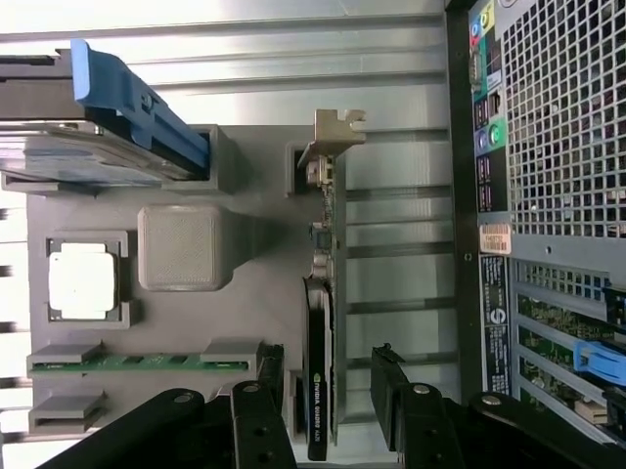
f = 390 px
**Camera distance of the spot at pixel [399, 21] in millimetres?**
About 265 mm.

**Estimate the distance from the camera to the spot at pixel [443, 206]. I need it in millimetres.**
About 270 mm.

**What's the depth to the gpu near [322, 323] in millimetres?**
About 189 mm.

